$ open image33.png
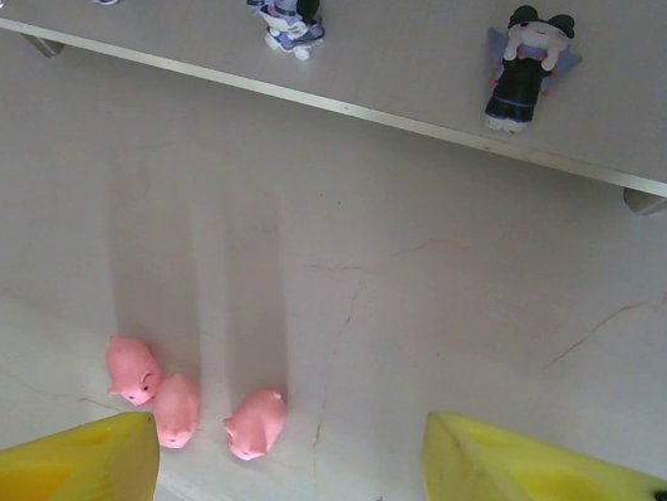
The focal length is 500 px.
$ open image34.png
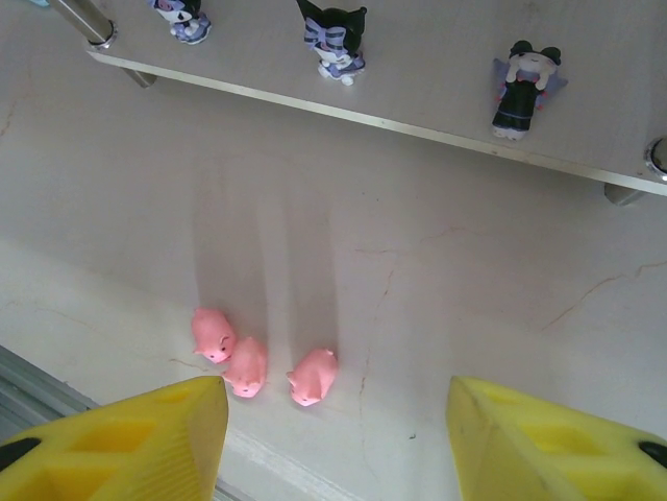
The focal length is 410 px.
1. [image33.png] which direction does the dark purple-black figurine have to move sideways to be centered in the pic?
Left
